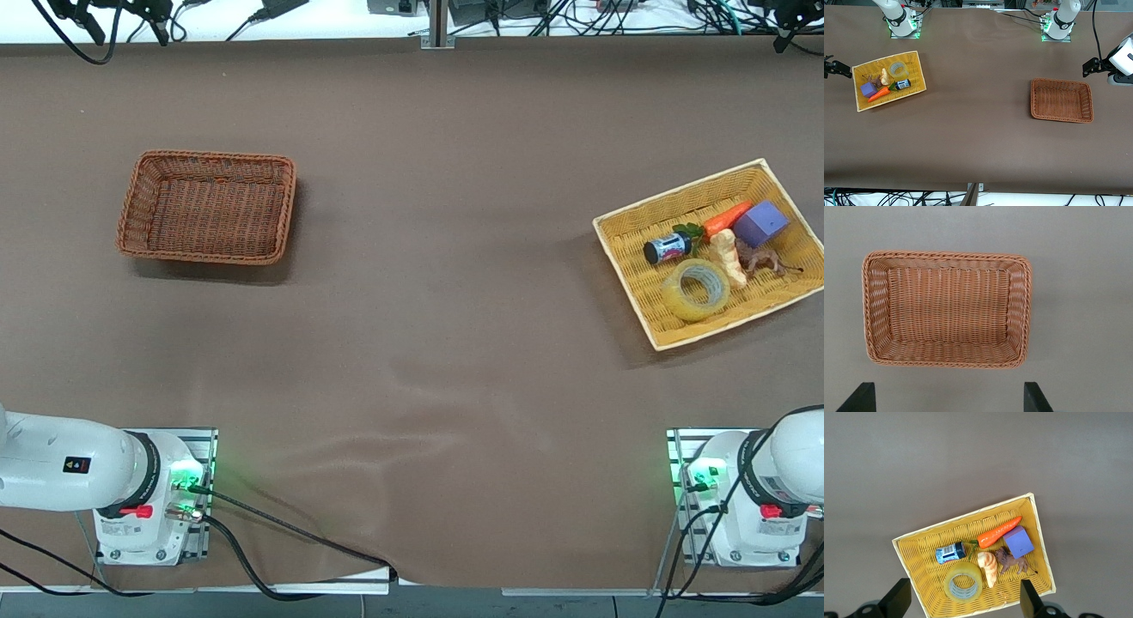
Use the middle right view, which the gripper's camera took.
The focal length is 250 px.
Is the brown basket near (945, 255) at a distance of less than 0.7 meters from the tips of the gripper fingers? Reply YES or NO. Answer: YES
